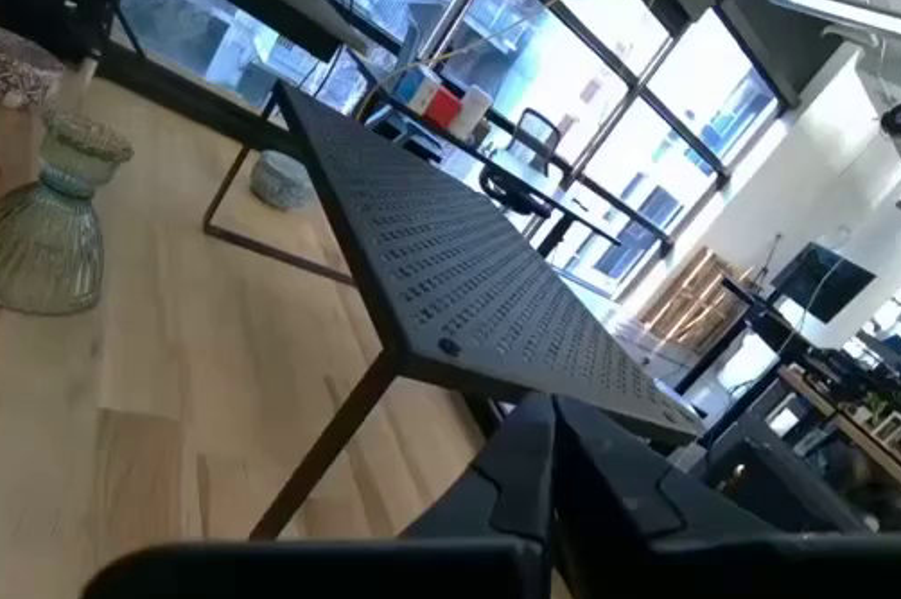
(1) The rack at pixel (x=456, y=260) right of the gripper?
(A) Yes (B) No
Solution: B
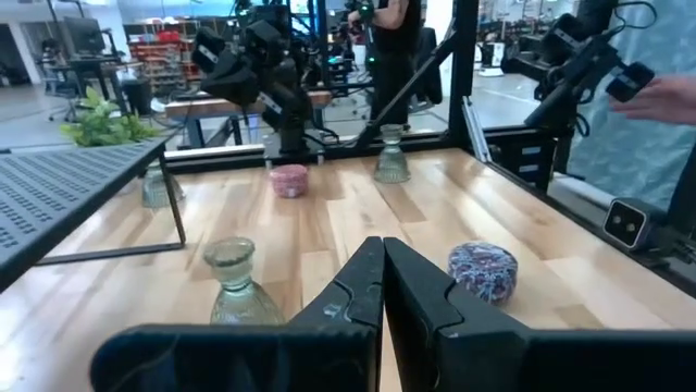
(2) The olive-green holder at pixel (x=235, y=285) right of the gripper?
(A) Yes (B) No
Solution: B
